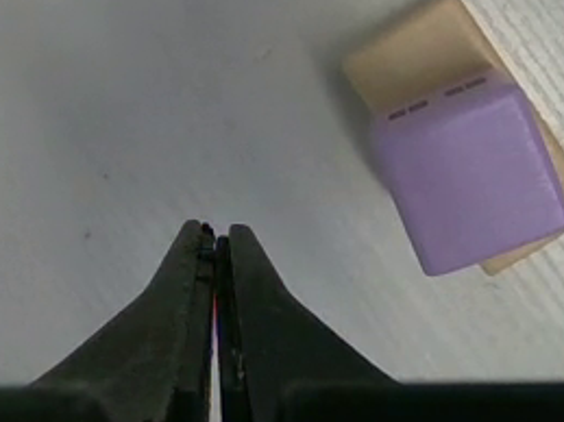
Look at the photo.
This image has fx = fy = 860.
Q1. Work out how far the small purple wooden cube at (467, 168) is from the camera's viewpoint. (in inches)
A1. 6.3 inches.

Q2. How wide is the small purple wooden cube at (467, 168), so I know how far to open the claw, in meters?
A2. 0.029 meters.

